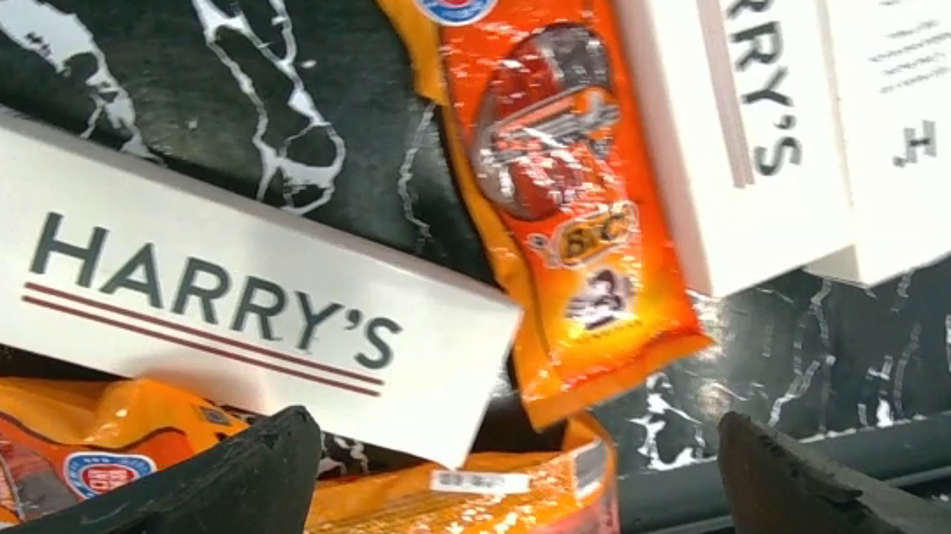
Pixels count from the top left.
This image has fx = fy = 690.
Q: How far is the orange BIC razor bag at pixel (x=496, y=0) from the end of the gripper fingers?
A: About 12.7 centimeters
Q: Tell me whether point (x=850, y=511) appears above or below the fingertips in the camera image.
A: Below
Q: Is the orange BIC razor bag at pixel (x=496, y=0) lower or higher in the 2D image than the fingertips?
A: Higher
